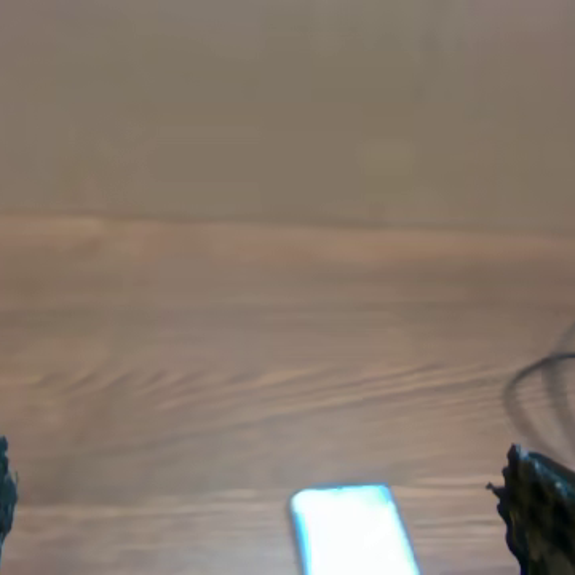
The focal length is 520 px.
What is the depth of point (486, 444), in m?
0.460
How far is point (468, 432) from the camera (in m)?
0.468
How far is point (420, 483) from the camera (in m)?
0.421
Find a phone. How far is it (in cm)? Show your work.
Location: (350, 532)
Edge pixels: (296, 529), (404, 529)
Size in the image = 404 - 296 = 108 px
Actual size ≈ 8.2 cm
Depth = focal length × actual size / size in the image = 520 × 8.2 / 108 = 39.5 cm
